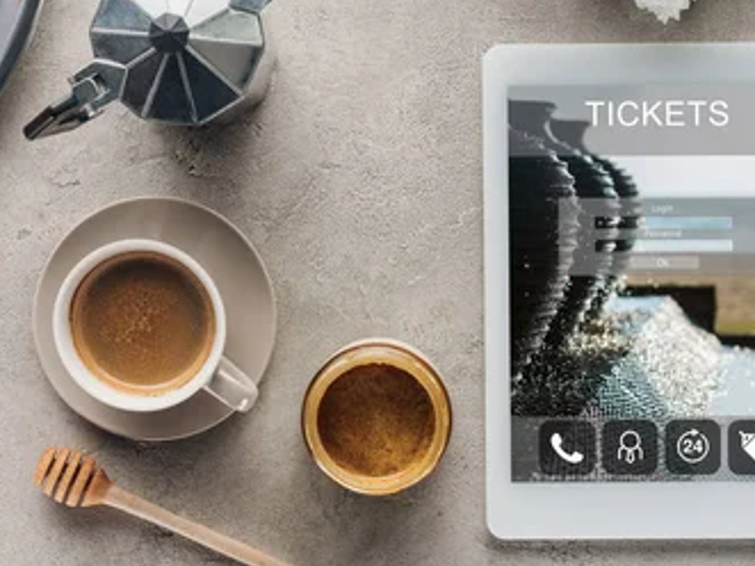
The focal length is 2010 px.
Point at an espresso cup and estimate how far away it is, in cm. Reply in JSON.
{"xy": [133, 316], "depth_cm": 82.2}
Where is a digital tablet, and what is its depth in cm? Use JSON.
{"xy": [662, 290], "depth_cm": 84.0}
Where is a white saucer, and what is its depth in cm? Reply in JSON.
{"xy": [217, 263], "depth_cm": 83.6}
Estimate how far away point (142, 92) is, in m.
0.757
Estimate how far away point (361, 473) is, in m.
0.823
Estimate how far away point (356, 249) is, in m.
0.846
